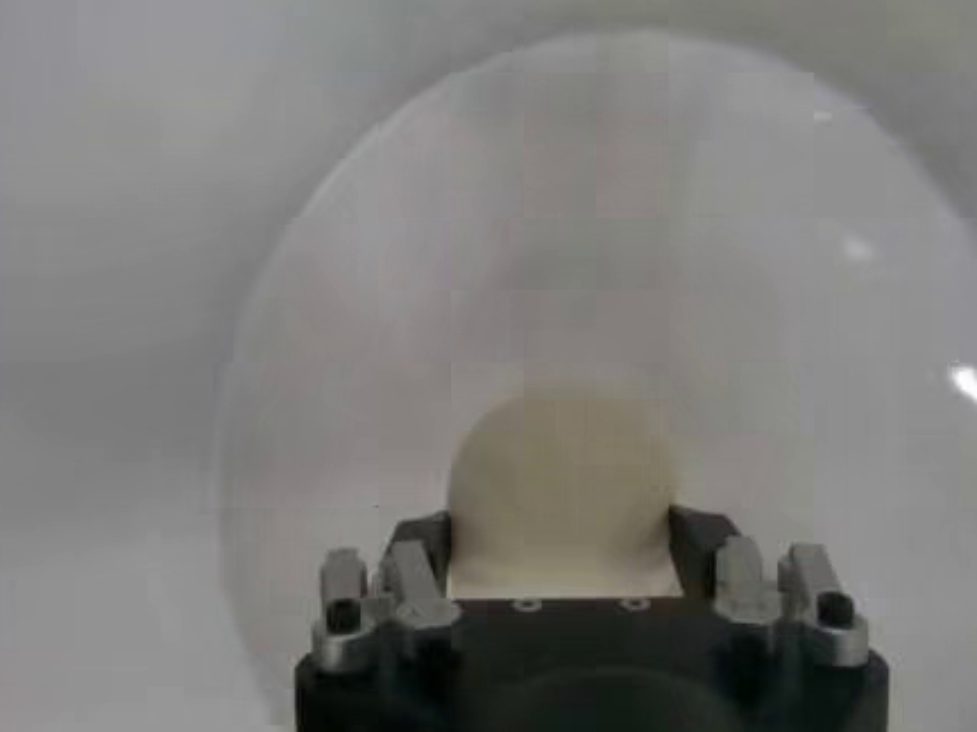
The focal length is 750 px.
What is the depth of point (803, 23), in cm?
30.5
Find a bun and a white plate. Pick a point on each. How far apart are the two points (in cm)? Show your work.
Bun: at (561, 488), depth ≈ 23.2 cm
White plate: at (796, 268), depth ≈ 29.6 cm
Difference across the image ≈ 12.3 cm
Depth difference = 29.6 − 23.2 = 6.4 cm
Straight-line distance = √(difference across the image² + depth difference²) = √(12.3² + 6.4²) = 13.9 cm
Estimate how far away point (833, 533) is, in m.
0.306
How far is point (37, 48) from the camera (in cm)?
24.5
